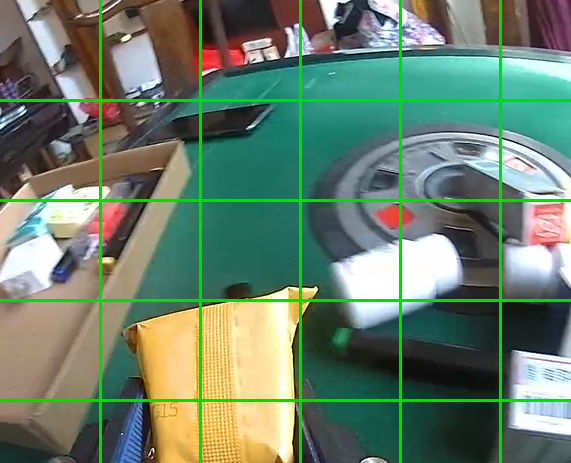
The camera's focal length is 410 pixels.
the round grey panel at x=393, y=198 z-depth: 28.4 cm
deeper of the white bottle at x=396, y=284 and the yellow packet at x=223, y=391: the white bottle
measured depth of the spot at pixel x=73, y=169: 39.1 cm
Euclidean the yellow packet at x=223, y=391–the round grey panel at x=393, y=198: 21.9 cm
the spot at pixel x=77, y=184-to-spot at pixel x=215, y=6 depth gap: 59.1 cm
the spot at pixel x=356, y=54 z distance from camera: 60.9 cm
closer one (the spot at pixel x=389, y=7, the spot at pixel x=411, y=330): the spot at pixel x=411, y=330
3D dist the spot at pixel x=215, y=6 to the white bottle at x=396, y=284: 105.7 cm
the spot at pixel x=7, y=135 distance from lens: 138.2 cm
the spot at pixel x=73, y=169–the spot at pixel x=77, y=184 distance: 1.8 cm
